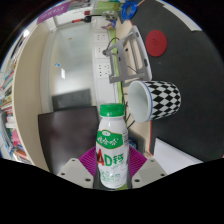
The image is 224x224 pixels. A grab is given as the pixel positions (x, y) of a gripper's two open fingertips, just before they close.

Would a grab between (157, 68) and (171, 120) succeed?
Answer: No

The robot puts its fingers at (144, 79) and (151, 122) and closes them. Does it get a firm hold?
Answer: Yes

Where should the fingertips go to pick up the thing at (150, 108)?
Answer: [[144, 79], [150, 122]]

